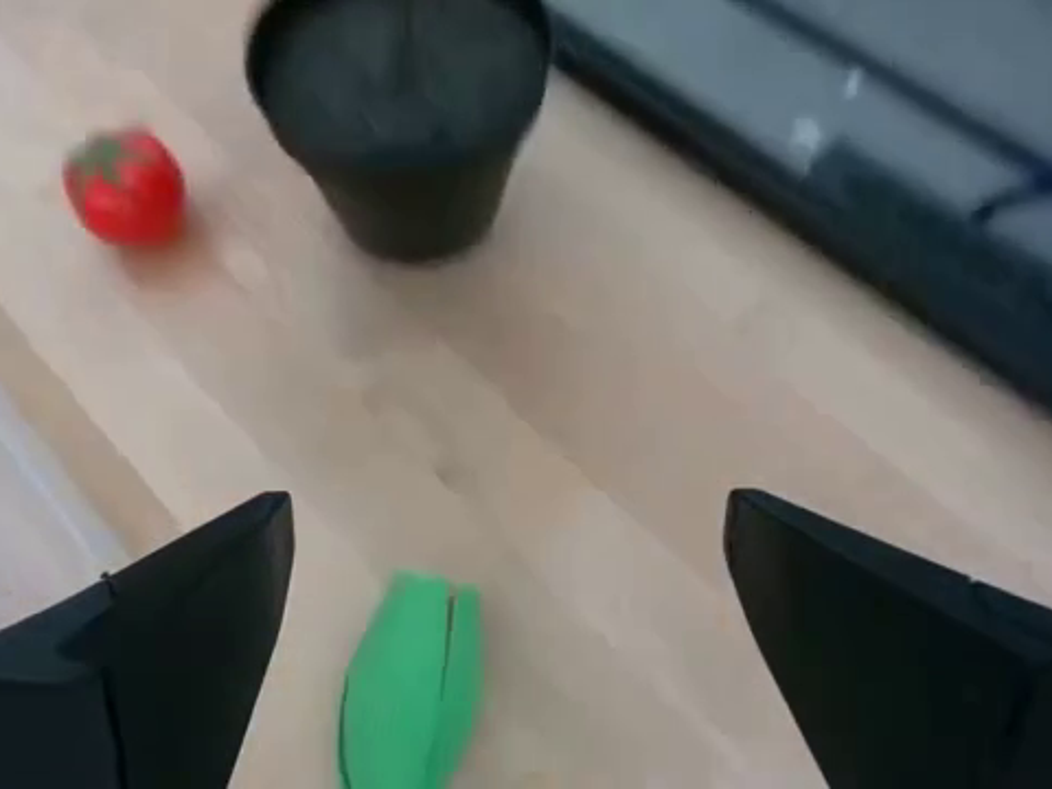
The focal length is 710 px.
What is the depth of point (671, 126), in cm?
35.8
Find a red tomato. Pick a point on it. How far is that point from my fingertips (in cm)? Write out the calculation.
Where the fingertips would meet: at (508, 517), depth ≈ 10.9 cm
Red tomato: at (121, 174), depth ≈ 31.8 cm
Forward = object depth − fingertip depth = 31.8 − 10.9 = 20.9 cm
Right of the fingertips ≈ -15.3 cm
Down from the fingertips ≈ -11.8 cm
Straight-line distance = √(forward² + right² + down²) = √(20.9² + (-15.3)² + (-11.8)²) = 28.5 cm
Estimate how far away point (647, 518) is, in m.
0.295
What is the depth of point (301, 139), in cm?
25.6
